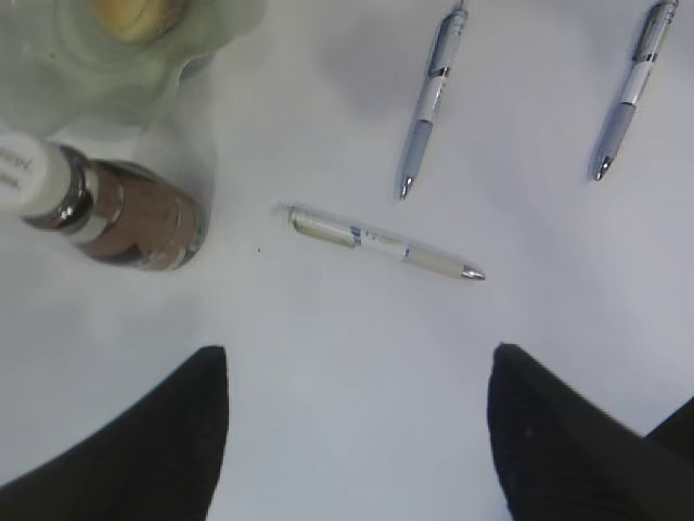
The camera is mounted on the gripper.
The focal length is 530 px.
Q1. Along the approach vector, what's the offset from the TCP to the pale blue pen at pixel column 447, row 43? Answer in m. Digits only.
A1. 0.297

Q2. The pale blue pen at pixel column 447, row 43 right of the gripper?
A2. yep

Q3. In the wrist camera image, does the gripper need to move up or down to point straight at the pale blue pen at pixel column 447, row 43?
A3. up

